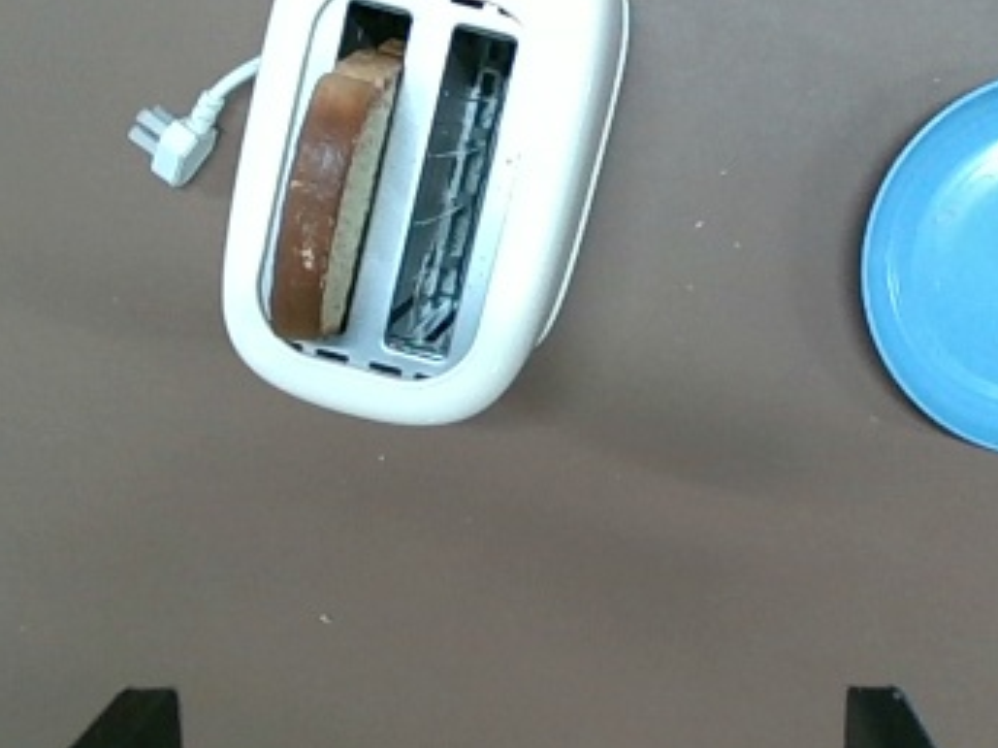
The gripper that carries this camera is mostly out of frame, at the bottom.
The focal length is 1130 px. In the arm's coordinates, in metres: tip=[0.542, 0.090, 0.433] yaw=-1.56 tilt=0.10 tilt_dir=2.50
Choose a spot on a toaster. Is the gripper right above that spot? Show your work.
Toaster: pixel (432, 135)
Going straight down, the gripper lands at: (620, 264)
Gap right in the picture ≈ -0.067 m
Gap up in the picture ≈ 0.074 m
Picture right, in the arm's axes = (cos(yaw), sin(yaw)) = (cos(-1.56), sin(-1.56)) = (0.011, -1.000)
Picture up, in the arm's axes = (-sin(yaw), cos(yaw)) = (1.000, 0.011)
Move = gap right · picture right + gap up · picture up = -0.067 · (0.011, -1.000) + 0.074 · (1.000, 0.011) = (0.073, 0.068) m
Goal = tip + move = (0.542, 0.090) + (0.073, 0.068) = (0.615, 0.158) m
Distance to move = √(0.073² + 0.068²) = 0.100 m
Lined up (within 0.02 m)? 0.100 ≥ 0.02, so no
